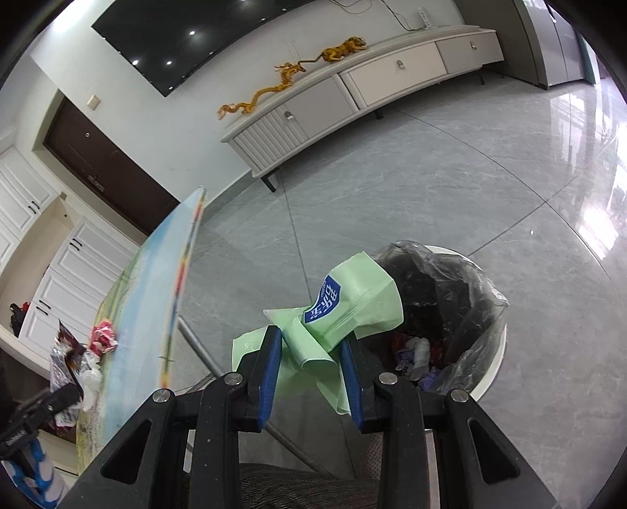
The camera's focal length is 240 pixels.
| distant one of the spot at pixel 140,339, the spot at pixel 185,333 | spot at pixel 185,333 |
| which farther the spot at pixel 122,221 vs the spot at pixel 283,409 | spot at pixel 122,221 |
| measured depth of the spot at pixel 278,232 (millimeters) | 1000 |
| distance camera to the spot at pixel 387,419 (millimeters) | 61 |
| distance from camera to the spot at pixel 459,210 (millimeters) | 594 |
| d(the spot at pixel 140,339, the spot at pixel 283,409) (millimeters) | 475 |
